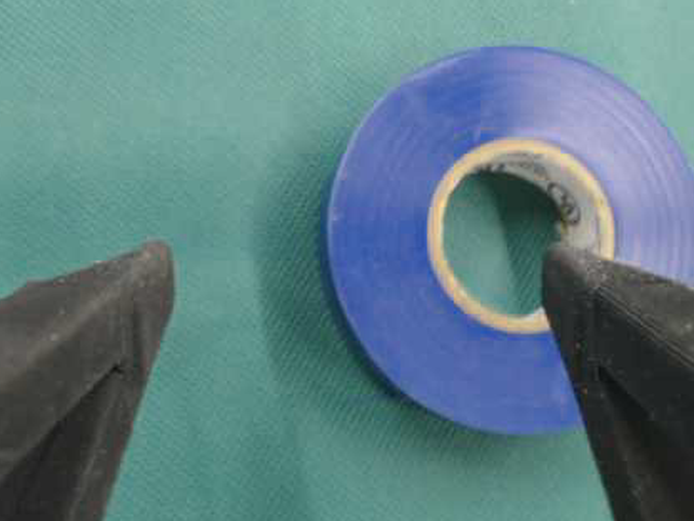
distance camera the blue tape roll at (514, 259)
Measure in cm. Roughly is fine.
Approx. 23 centimeters

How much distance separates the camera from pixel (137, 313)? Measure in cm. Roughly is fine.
Approx. 15 centimeters

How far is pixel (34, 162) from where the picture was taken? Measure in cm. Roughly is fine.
Approx. 21 centimeters

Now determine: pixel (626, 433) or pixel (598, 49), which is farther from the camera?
Pixel (598, 49)

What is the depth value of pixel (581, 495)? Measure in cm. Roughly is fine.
Approx. 22 centimeters

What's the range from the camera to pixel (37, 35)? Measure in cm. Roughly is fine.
Approx. 21 centimeters

